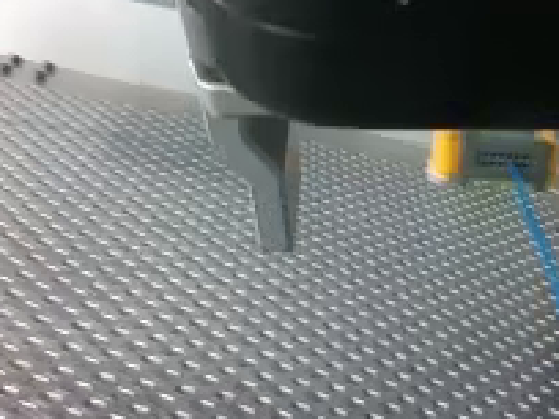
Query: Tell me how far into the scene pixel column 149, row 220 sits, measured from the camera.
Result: 23.1 in
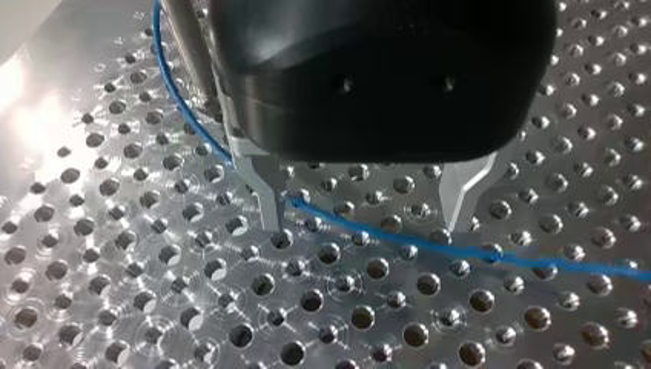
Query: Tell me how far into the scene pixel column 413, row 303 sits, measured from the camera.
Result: 6.9 in
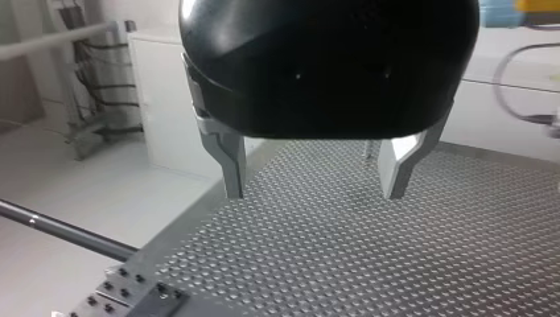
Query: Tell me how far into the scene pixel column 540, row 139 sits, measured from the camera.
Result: 52.0 in
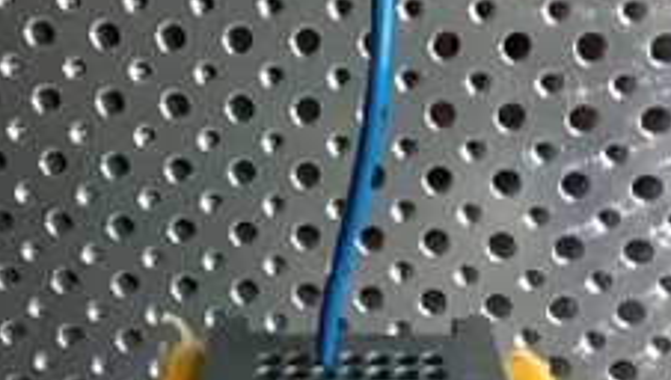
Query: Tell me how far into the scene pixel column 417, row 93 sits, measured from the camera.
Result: 10.3 in
